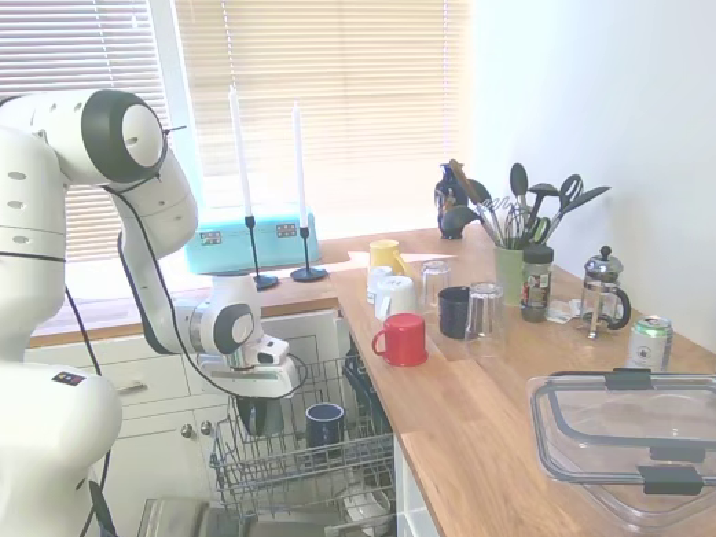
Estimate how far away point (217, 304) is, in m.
0.925
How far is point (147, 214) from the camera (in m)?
0.750
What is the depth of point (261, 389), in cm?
106.8
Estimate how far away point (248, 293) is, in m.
0.998
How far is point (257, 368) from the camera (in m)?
1.053
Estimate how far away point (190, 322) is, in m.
0.914
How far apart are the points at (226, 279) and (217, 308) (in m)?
0.076
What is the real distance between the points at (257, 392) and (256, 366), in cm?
6.6
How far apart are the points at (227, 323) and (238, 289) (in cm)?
8.9
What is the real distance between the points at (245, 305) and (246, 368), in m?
0.152
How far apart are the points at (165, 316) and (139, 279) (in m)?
0.088
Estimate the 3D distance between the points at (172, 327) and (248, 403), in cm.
25.8
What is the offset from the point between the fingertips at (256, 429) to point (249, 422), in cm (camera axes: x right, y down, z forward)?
-1.1, -1.8, -1.6
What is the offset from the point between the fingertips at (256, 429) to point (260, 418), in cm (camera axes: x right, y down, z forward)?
1.3, -2.7, -2.0
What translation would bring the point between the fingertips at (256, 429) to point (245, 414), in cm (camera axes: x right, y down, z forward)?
-1.8, -3.6, -2.2
